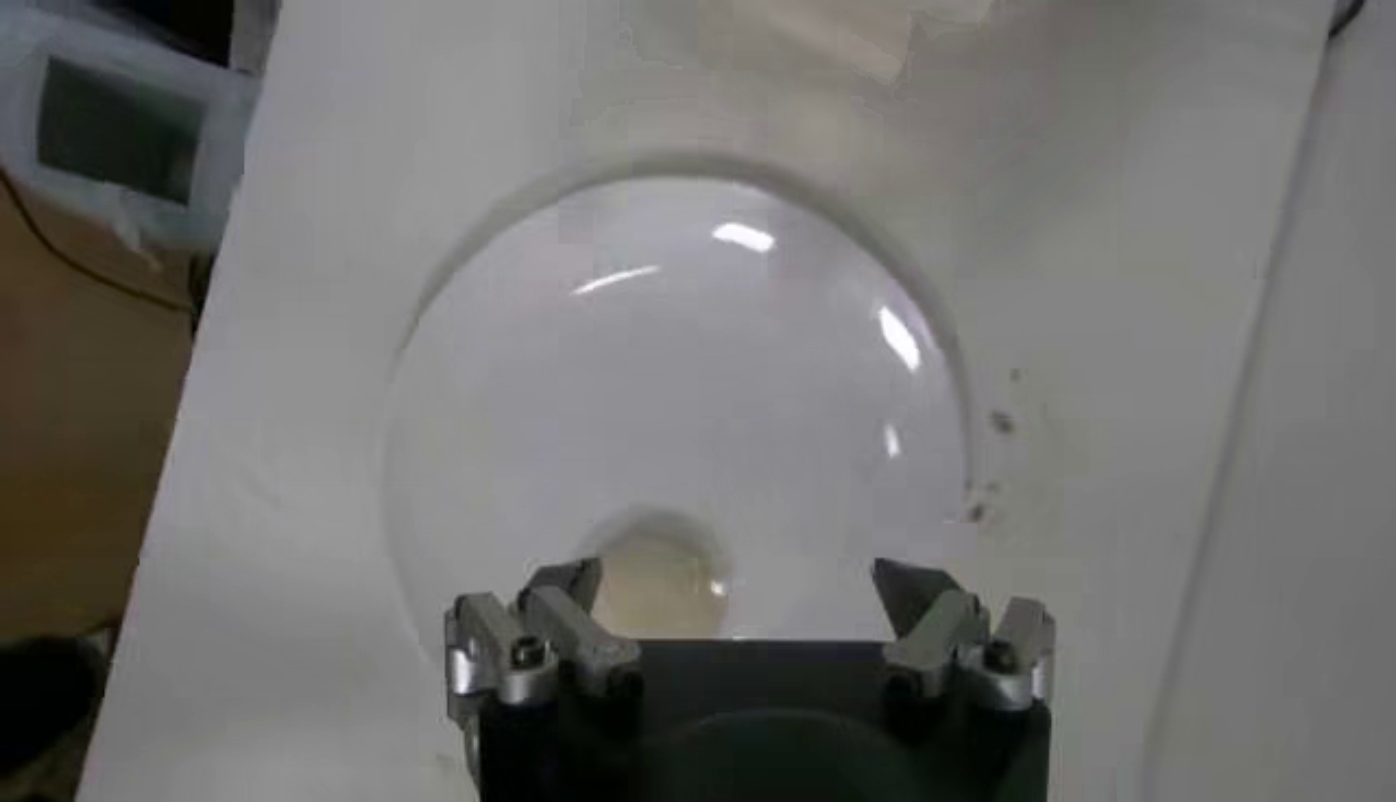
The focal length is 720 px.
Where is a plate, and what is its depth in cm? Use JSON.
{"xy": [655, 393], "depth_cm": 39.5}
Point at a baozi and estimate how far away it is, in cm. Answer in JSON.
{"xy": [655, 572], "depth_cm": 39.8}
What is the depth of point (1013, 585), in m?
0.429
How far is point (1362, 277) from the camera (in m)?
0.394
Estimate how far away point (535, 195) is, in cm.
38.7
